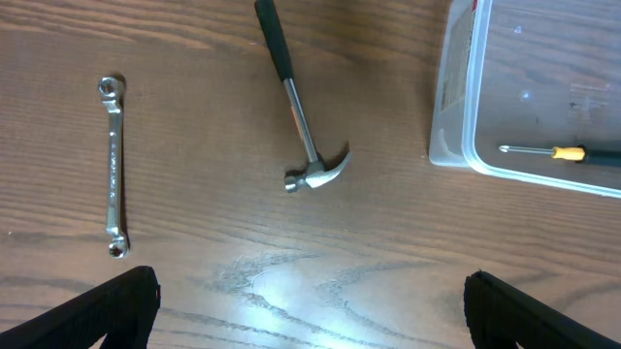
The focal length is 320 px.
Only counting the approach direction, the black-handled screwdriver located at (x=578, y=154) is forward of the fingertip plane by nineteen centimetres.
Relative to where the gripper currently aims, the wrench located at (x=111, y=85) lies nineteen centimetres to the left and two centimetres up.
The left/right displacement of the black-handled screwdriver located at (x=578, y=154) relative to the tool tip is twenty-four centimetres to the right.
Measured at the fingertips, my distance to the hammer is nineteen centimetres.
